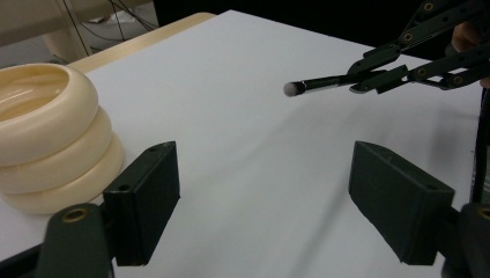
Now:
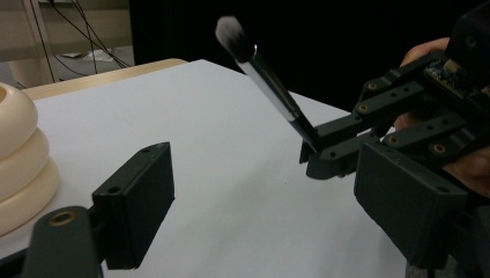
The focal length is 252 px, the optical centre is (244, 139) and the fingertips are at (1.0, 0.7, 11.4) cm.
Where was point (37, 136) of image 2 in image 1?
[100, 114]
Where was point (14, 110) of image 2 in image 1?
[77, 92]
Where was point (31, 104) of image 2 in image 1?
[90, 84]
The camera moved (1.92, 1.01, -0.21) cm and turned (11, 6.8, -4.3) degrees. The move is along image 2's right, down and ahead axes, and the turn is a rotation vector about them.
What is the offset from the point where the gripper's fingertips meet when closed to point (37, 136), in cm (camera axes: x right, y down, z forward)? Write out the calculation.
Match in image 1: (100, 114)
Lens distortion: small
Corrected for the turn = (100, 114) rotated by (-11, -6.8, 4.3) degrees = (59, 150)
Parallax in x = 59 - 37 = 22 px
Pixels from centre = 59 - 244 = -185 px
Depth = (focal length * move right - pixels from centre * move ahead) / parallax = (252 * 1.92 - (-185) * (-0.21)) / 22 = (483.84 - 38.85) / 22 = 444.99 / 22 = 20.2 cm
Right of the camera ~ -16.9 cm
Down from the camera ~ -0.3 cm
From the fingertips = (right, down, depth) - fingertips = (-16.9, -0.3, 20.2) - (1.0, 0.7, 11.4) = (-17.9, -1.0, 8.8) cm
Between the fingers? no
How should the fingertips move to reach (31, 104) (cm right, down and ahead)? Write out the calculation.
Match in image 1: (90, 84)
Lens distortion: small
Corrected for the turn = (90, 84) rotated by (-11, -6.8, 4.3) degrees = (54, 118)
Parallax in x = 54 - 31 = 23 px
Pixels from centre = 54 - 244 = -190 px
Depth = (focal length * move right - pixels from centre * move ahead) / parallax = (252 * 1.92 - (-190) * (-0.21)) / 23 = (483.84 - 39.9) / 23 = 443.94 / 23 = 19.3 cm
Right of the camera ~ -16.5 cm
Down from the camera ~ -2.7 cm
From the fingertips = (right, down, depth) - fingertips = (-16.5, -2.7, 19.3) - (1.0, 0.7, 11.4) = (-17.5, -3.4, 7.9) cm
Between the fingers? no
